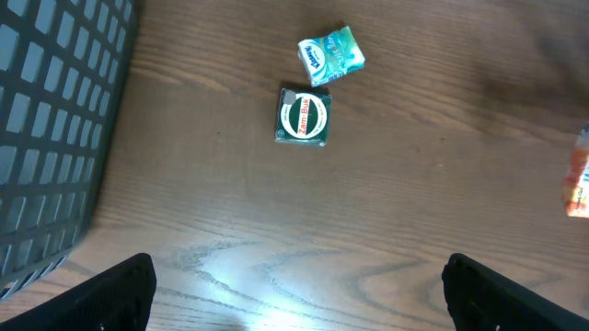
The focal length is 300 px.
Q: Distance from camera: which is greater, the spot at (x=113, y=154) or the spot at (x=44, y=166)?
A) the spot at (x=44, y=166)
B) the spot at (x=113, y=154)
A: B
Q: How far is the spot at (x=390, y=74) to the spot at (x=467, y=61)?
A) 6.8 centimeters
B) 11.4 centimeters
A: B
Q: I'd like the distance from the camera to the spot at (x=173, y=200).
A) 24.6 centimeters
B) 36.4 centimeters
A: B
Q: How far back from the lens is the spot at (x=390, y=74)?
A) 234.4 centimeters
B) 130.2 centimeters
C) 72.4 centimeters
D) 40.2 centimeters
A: D
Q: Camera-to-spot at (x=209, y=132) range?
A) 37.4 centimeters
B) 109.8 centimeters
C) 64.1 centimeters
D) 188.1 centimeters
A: A
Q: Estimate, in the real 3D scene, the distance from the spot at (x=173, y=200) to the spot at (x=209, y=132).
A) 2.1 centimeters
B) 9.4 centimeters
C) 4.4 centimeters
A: B
